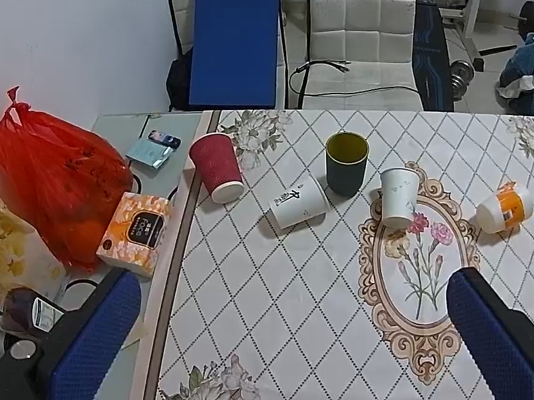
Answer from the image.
> Relative to the photo, should the red ribbed cup seen at (215,168) be pushed down or up so it arrives at the tissue box seen at (134,231)?
(A) up
(B) down
(B) down
> Seen in the photo, is the red plastic bag seen at (56,182) positioned left or right of the red ribbed cup seen at (215,168)?
(A) left
(B) right
(A) left
> Given that the white flowered cup seen at (396,196) won't move, must the tissue box seen at (134,231) go left or right to reach it?
(A) right
(B) left
(A) right
> Pick right or left: which way should the orange-and-white cup seen at (504,207) move to be centred horizontally in this photo?
(A) left
(B) right
(A) left
> Tell me whether the bottle has to head closer to the camera or farther from the camera to reach the white flowered cup seen at (396,196).
(A) farther
(B) closer
(A) farther
> For a robot that picked up the red plastic bag seen at (56,182), which way would it carry it to reach the white printed cup seen at (298,202), left or right in the frame?
(A) left
(B) right
(B) right
> As the frame is displayed, does the bottle sit down or up from the tissue box seen at (134,231)?
(A) down
(B) up
(A) down
